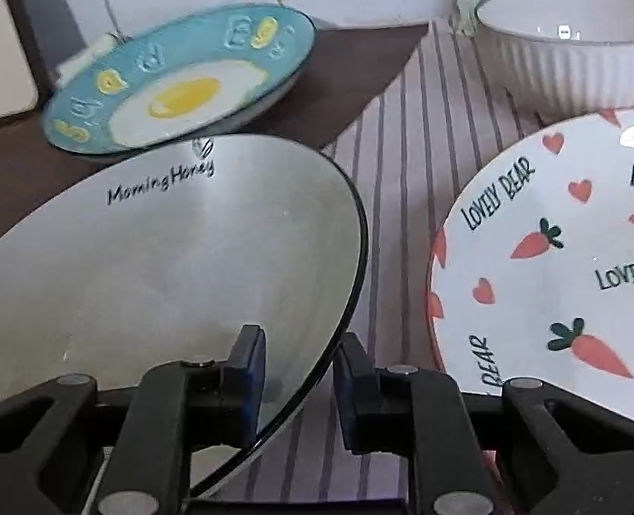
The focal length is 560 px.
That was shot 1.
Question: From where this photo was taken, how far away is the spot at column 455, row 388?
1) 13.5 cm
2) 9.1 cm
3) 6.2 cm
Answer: 2

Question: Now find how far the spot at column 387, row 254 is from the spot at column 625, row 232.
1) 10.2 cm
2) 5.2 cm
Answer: 1

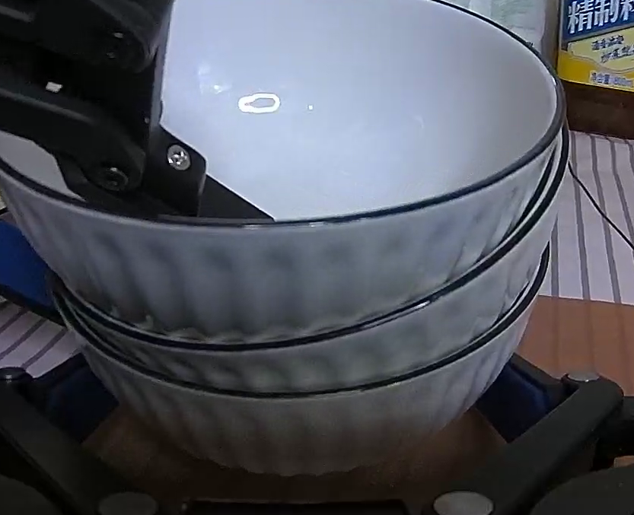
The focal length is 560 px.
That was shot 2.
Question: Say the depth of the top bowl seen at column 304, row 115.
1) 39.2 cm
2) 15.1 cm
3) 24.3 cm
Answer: 2

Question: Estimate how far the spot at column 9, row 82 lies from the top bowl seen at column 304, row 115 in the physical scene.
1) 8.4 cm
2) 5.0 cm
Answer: 1

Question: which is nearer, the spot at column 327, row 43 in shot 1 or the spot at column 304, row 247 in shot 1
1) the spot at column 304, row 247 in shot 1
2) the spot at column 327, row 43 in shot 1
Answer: 1

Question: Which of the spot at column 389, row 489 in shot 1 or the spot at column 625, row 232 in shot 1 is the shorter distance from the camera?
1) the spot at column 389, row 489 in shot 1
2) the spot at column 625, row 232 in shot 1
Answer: 1

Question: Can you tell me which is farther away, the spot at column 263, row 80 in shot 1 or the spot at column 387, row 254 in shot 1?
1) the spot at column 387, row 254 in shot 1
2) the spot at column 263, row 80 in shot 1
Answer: 2

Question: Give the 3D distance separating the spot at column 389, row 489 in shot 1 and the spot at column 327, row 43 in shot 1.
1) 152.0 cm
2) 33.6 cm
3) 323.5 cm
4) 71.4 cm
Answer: 2

